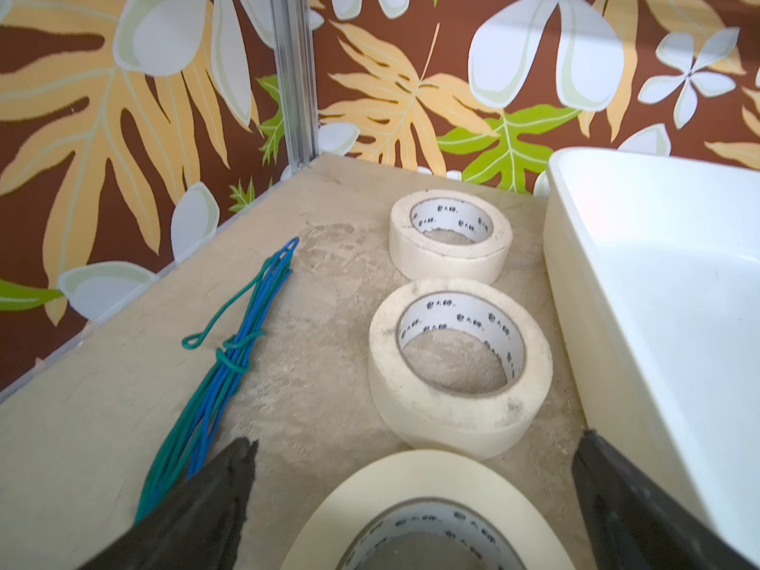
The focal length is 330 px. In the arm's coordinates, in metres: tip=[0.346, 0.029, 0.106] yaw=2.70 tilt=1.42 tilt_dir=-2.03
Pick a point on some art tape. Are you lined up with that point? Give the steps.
Art tape: pixel (436, 492)
Going straight down, the gripper lands at: (398, 567)
Error right in the picture ~ 0.013 m
Error up in the picture ~ 0.015 m
Picture right, in the arm's axes = (cos(yaw), sin(yaw)) = (cos(2.70), sin(2.70)) = (-0.904, 0.427)
Picture up, in the arm's axes = (-sin(yaw), cos(yaw)) = (-0.427, -0.904)
Move = error right * picture right + error up * picture up = 0.013 * (-0.904, 0.427) + 0.015 * (-0.427, -0.904) = (-0.018, -0.008) m
New position = tip + move = (0.346, 0.029) + (-0.018, -0.008) = (0.328, 0.021) m
Length of the move = sqrt((-0.018)**2 + (-0.008)**2) = 0.01970 m
Lined up (within 0.02 m)? 0.01970 < 0.02, so yes
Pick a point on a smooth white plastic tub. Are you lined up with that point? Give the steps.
Smooth white plastic tub: pixel (726, 274)
Going straight down, the gripper lands at: (398, 567)
Error right in the picture ~ 0.331 m
Error up in the picture ~ 0.229 m
Picture right, in the arm's axes = (cos(yaw), sin(yaw)) = (cos(2.70), sin(2.70)) = (-0.904, 0.427)
Picture up, in the arm's axes = (-sin(yaw), cos(yaw)) = (-0.427, -0.904)
Move = error right * picture right + error up * picture up = 0.331 * (-0.904, 0.427) + 0.229 * (-0.427, -0.904) = (-0.397, -0.066) m
New position = tip + move = (0.346, 0.029) + (-0.397, -0.066) = (-0.051, -0.037) m
Length of the move = sqrt((-0.397)**2 + (-0.066)**2) = 0.402 m
Lined up (within 0.02 m)? 0.402 >= 0.02, so no
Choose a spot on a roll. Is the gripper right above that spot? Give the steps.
Roll: pixel (436, 208)
Going straight down, the gripper lands at: (398, 567)
Error right in the picture ~ 0.023 m
Error up in the picture ~ 0.271 m
Picture right, in the arm's axes = (cos(yaw), sin(yaw)) = (cos(2.70), sin(2.70)) = (-0.904, 0.427)
Picture up, in the arm's axes = (-sin(yaw), cos(yaw)) = (-0.427, -0.904)
Move = error right * picture right + error up * picture up = 0.023 * (-0.904, 0.427) + 0.271 * (-0.427, -0.904) = (-0.137, -0.235) m
New position = tip + move = (0.346, 0.029) + (-0.137, -0.235) = (0.209, -0.206) m
Length of the move = sqrt((-0.137)**2 + (-0.235)**2) = 0.272 m
Lined up (within 0.02 m)? 0.272 >= 0.02, so no
